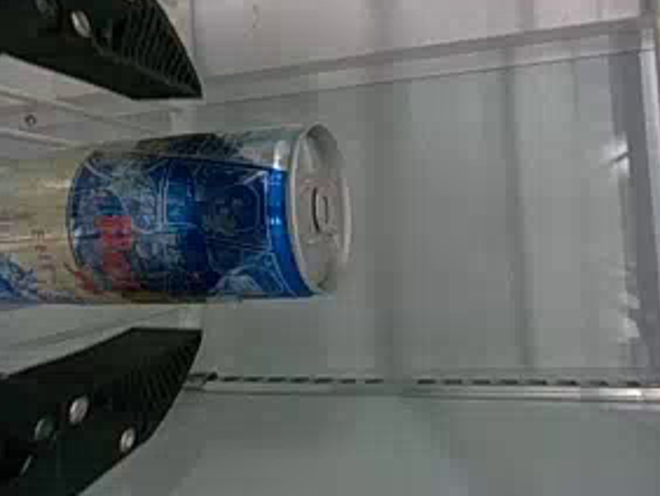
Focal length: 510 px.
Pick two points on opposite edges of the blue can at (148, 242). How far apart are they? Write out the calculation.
Actual size ~ 4.7 cm
Opposite edges: (144, 140), (151, 301)
Apparent size = sqrt((151 - 144)**2 + (301 - 140)**2) = 161 px
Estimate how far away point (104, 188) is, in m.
0.14
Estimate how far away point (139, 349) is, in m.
0.15
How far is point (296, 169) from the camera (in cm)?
13.1
